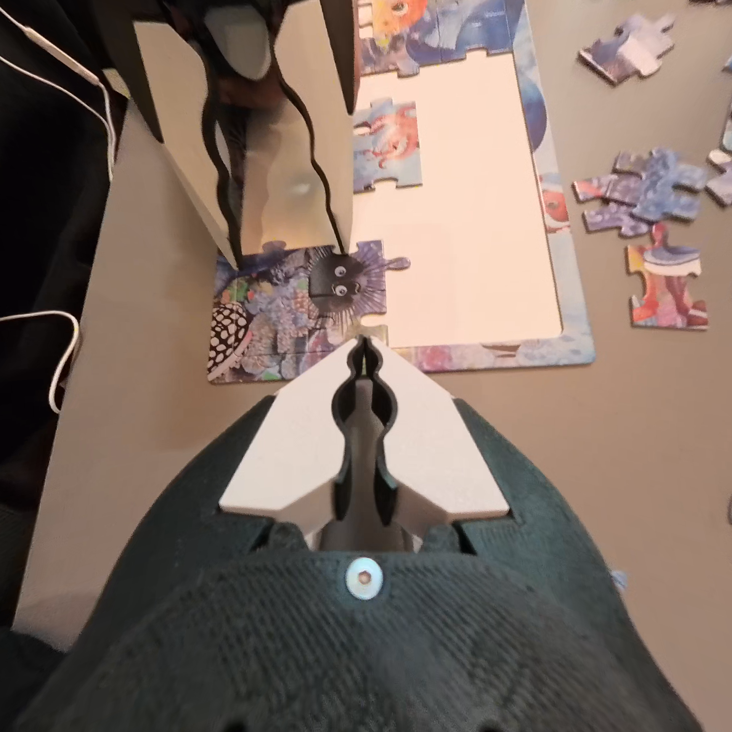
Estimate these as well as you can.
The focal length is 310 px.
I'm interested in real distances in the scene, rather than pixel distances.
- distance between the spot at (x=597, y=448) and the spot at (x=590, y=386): 3.1 centimeters.
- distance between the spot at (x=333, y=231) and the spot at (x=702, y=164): 21.6 centimeters.
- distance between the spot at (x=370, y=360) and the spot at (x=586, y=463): 12.0 centimeters.
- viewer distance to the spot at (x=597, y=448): 15.2 centimeters.
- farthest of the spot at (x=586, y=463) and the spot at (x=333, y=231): The spot at (x=333, y=231).
